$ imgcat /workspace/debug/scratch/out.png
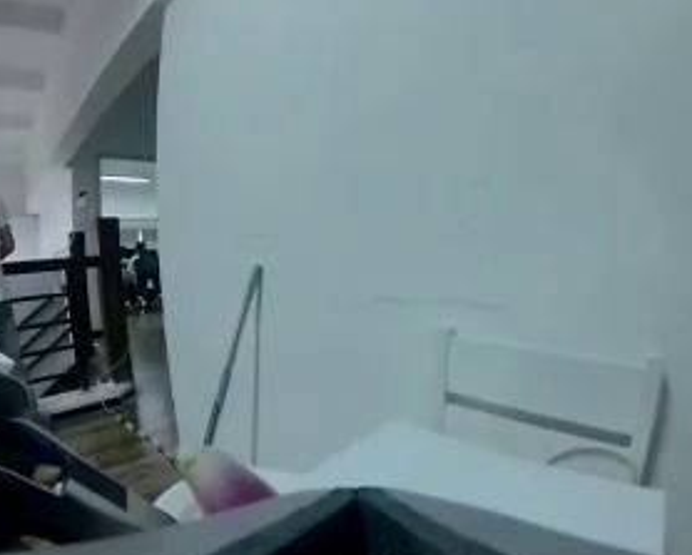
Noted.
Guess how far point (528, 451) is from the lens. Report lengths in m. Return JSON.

{"estimate_m": 0.525}

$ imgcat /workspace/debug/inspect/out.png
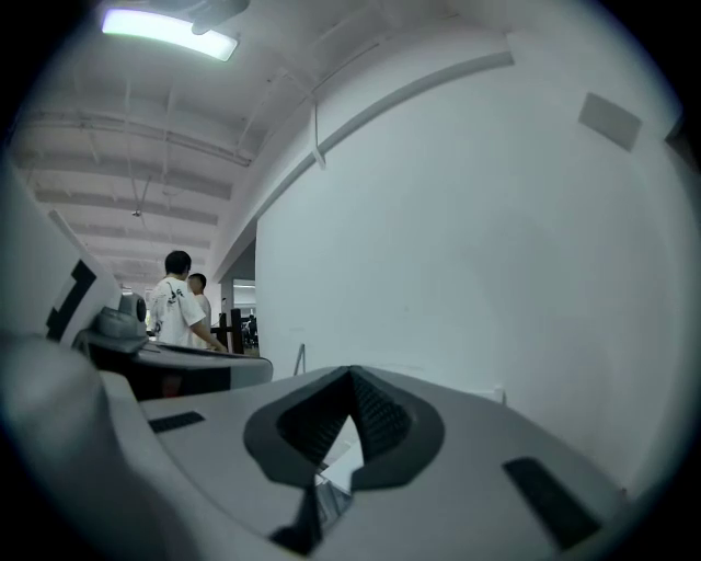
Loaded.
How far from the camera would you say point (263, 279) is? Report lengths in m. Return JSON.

{"estimate_m": 1.327}

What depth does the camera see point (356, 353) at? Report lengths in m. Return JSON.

{"estimate_m": 0.671}

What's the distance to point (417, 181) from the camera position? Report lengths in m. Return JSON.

{"estimate_m": 0.540}

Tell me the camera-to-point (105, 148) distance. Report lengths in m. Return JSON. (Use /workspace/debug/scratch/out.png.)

{"estimate_m": 3.698}

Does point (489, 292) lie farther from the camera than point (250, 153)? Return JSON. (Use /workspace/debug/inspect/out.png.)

{"estimate": false}

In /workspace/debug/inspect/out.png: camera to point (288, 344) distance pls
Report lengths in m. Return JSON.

{"estimate_m": 1.012}

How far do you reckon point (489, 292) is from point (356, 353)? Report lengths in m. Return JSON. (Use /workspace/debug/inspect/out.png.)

{"estimate_m": 0.540}

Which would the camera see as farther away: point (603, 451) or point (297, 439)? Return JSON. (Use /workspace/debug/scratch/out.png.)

{"estimate": "point (297, 439)"}

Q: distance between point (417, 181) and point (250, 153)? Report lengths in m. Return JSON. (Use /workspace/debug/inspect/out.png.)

{"estimate_m": 2.574}

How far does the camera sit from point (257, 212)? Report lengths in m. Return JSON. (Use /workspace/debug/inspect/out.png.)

{"estimate_m": 1.425}

